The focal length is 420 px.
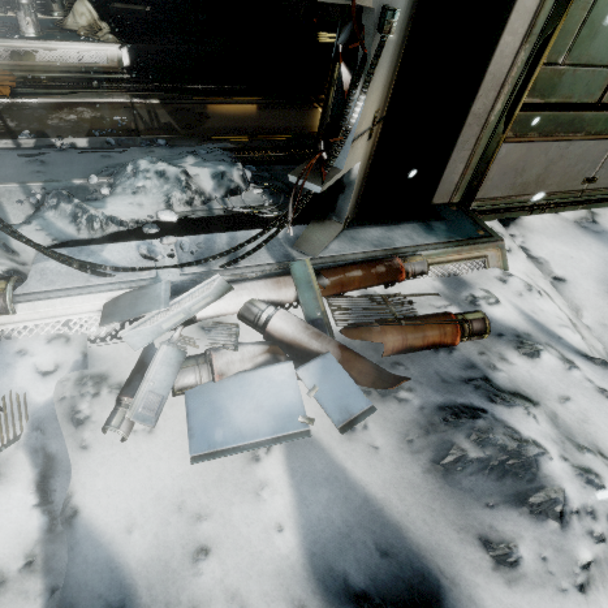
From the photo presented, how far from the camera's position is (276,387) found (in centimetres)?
295

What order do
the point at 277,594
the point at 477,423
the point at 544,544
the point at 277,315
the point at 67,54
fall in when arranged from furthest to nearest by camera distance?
1. the point at 67,54
2. the point at 277,315
3. the point at 477,423
4. the point at 544,544
5. the point at 277,594

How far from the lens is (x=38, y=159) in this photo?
5.02m

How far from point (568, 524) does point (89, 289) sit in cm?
351

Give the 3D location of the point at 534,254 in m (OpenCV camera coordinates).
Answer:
(2.73, -0.62, 5.16)

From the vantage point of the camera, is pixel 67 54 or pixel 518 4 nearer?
pixel 518 4

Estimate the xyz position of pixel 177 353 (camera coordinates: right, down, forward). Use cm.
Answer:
(-89, 34, 290)

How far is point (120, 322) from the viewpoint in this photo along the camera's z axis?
3264mm

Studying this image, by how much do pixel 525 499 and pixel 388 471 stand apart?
31.1 inches

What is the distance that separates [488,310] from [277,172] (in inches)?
110

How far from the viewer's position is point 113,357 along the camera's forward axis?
10.4 ft

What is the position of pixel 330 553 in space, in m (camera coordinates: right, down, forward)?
(0.14, 1.46, 2.61)

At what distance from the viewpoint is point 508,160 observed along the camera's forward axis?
186 inches

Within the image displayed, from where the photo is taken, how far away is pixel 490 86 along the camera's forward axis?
4084mm

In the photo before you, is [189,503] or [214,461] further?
[214,461]

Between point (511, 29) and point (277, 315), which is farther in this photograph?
point (511, 29)

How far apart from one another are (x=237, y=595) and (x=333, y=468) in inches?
36.7

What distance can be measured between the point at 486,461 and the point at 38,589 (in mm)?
2670

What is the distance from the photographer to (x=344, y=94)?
271 cm

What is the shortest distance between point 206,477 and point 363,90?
2806mm

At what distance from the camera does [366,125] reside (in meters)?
3.40

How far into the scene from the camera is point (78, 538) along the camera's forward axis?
8.05ft

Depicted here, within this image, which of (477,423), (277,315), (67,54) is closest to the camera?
(477,423)
